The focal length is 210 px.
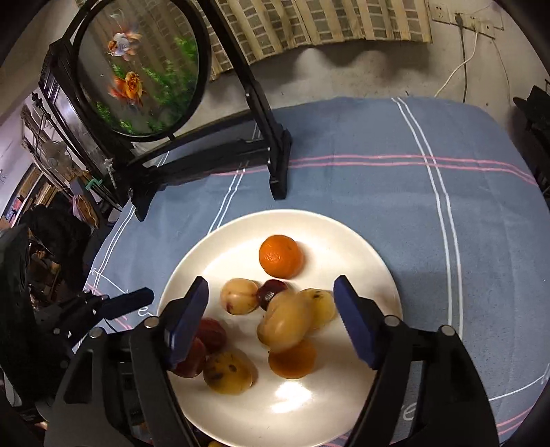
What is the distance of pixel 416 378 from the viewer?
11.2cm

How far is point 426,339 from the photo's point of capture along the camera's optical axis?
0.063 meters

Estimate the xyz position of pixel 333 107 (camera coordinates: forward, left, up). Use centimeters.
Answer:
(36.5, -12.2, 23.6)

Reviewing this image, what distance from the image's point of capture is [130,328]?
0.249 metres

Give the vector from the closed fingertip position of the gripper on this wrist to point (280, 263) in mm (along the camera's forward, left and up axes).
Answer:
(65, -7, 0)

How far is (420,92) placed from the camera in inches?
23.33

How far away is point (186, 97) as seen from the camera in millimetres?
252

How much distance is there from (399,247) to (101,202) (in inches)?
112.02

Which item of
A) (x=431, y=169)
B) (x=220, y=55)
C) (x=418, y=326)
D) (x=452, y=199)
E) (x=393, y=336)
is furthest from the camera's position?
(x=220, y=55)

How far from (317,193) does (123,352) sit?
0.847 feet

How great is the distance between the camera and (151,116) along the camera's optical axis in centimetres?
28.1

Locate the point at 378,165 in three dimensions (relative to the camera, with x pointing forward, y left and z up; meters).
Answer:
(0.245, -0.140, 0.078)

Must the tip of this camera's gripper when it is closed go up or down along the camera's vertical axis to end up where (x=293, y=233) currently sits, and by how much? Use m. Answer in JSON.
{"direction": "up", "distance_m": 0.027}

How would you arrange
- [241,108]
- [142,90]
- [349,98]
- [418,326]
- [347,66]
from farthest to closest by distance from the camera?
[241,108]
[347,66]
[349,98]
[142,90]
[418,326]

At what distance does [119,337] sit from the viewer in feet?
0.215

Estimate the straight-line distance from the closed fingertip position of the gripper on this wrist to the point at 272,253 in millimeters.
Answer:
68

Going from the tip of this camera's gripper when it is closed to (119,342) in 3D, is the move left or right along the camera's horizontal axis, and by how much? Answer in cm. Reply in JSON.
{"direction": "left", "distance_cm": 6.7}

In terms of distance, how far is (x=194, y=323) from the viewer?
90mm

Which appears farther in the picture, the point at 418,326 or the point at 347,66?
the point at 347,66

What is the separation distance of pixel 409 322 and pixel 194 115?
48.71 inches

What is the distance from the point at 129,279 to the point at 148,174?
0.243m

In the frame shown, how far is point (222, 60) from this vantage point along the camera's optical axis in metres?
0.602

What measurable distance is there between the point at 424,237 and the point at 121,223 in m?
0.597

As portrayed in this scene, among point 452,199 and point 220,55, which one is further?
point 220,55

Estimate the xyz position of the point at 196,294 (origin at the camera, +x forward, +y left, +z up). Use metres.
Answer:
(0.100, 0.039, -0.036)

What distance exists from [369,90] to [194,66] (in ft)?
2.597

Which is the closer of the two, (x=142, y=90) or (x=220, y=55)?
(x=142, y=90)
